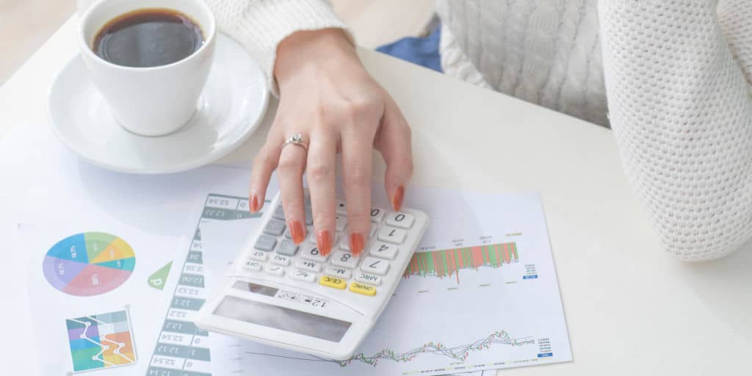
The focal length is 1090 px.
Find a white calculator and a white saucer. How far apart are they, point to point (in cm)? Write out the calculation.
White calculator: pixel (313, 283), depth ≈ 70.2 cm
White saucer: pixel (177, 148), depth ≈ 77.6 cm
Gap across the image ≈ 13.5 cm
Depth gap = 77.6 − 70.2 = 7.4 cm
Distance = √(gap across the image² + depth gap²) = √(13.5² + 7.4²) = 15.4 cm
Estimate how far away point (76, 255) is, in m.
0.739
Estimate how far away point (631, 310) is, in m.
0.700
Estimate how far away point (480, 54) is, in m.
1.002
